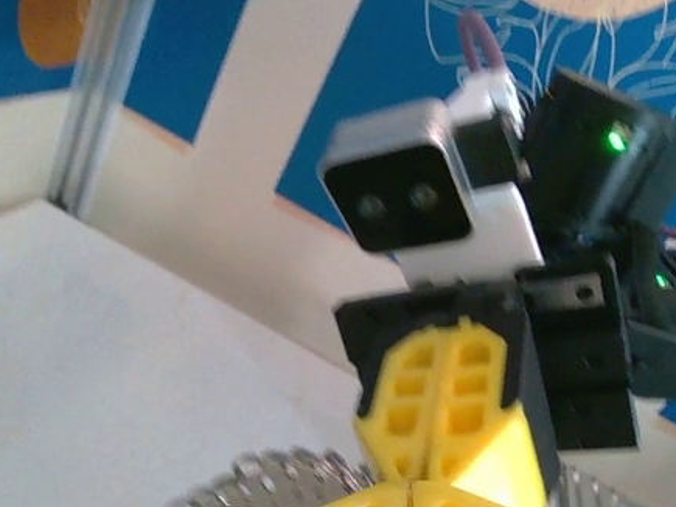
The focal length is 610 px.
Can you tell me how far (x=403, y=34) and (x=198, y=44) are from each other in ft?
0.771

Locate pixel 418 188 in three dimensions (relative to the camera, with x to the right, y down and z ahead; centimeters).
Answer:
(2.5, -2.0, 19.0)

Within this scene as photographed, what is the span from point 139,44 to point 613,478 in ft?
2.595

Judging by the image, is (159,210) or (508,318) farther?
(159,210)

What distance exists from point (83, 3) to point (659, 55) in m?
0.596

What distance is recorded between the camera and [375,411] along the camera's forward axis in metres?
0.176

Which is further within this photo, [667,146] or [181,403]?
[181,403]

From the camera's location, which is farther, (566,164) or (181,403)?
(181,403)

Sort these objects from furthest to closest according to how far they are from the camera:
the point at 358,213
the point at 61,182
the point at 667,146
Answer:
the point at 61,182 → the point at 667,146 → the point at 358,213

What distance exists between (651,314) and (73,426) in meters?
0.447

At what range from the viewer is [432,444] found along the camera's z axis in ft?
0.514

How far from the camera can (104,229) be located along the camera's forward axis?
2.734 feet

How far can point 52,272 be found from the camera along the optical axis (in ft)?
2.156

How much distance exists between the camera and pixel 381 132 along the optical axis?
7.46 inches

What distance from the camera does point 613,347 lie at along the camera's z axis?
19.5 centimetres

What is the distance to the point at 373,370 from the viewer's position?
191mm

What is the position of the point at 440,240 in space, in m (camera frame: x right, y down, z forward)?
(0.034, -0.004, 0.202)

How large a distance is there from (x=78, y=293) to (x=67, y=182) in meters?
0.204

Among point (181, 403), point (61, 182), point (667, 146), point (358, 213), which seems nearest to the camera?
point (358, 213)

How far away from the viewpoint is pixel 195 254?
80.9cm

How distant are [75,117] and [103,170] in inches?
2.94

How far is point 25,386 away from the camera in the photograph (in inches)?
20.69

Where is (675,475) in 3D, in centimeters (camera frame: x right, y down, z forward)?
(43.1, 28.4, 72.7)
